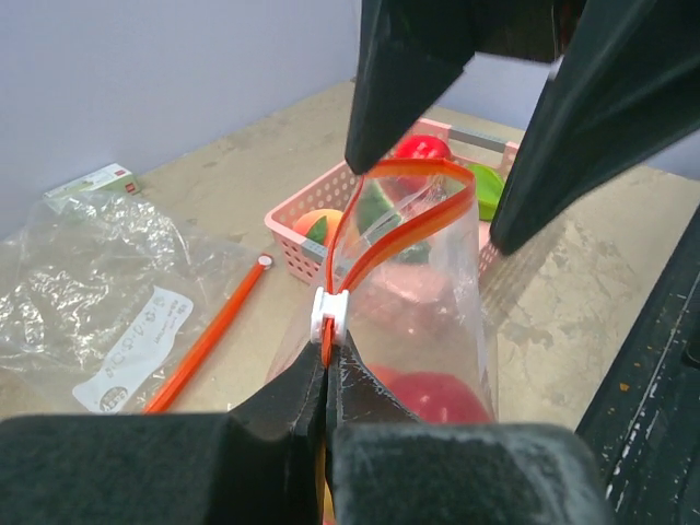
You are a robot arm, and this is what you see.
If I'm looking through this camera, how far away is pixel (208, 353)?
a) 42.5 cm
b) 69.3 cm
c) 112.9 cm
a
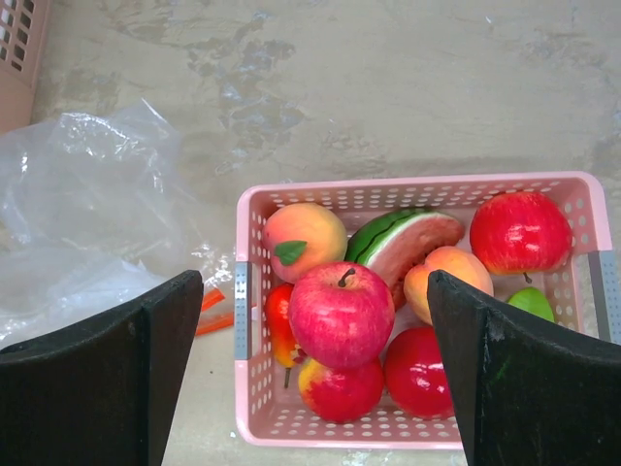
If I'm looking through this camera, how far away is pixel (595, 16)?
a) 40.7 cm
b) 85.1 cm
a
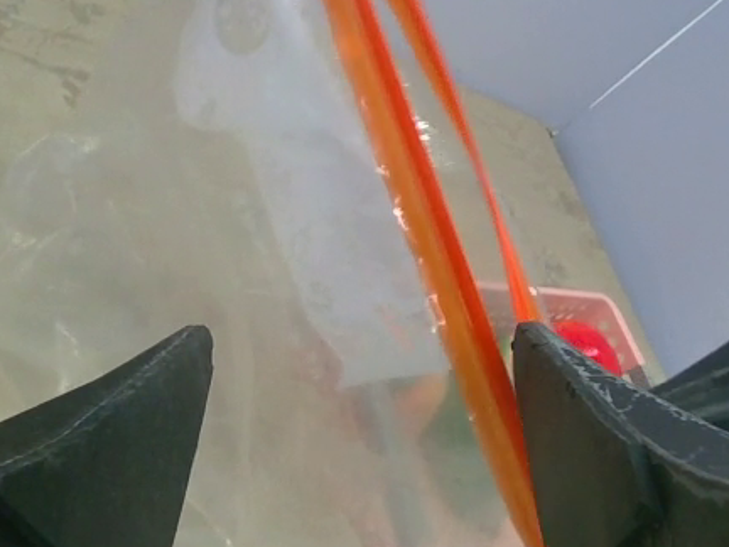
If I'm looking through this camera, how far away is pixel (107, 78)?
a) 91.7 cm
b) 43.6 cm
b
